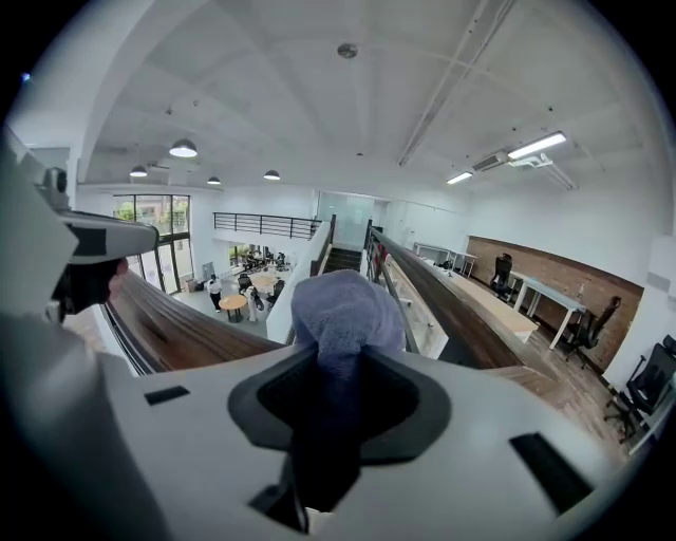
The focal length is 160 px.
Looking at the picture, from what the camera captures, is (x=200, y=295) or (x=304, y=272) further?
(x=200, y=295)

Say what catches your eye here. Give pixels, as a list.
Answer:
- handrail (170,328)
- cloth (343,312)

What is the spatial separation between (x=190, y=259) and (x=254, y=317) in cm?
512.1

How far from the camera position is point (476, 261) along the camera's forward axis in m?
4.524

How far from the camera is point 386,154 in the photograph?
191.57 inches

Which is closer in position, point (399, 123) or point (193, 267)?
point (399, 123)

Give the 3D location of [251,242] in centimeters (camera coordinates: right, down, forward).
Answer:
(-412.6, -121.9, 702.4)

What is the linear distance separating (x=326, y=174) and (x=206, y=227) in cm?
663.6

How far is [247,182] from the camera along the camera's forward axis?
6.083 meters

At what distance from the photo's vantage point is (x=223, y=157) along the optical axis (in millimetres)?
4939

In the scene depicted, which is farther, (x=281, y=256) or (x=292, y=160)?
(x=281, y=256)

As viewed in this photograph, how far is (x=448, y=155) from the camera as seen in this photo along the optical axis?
349.9 centimetres

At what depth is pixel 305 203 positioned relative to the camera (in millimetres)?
6414

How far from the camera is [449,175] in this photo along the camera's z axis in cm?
469.7

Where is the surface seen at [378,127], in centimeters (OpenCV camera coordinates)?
(103.3, -366.1, 331.4)

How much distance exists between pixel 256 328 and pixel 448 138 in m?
7.990

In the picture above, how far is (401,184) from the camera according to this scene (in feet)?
17.670

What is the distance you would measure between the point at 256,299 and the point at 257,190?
4935 mm
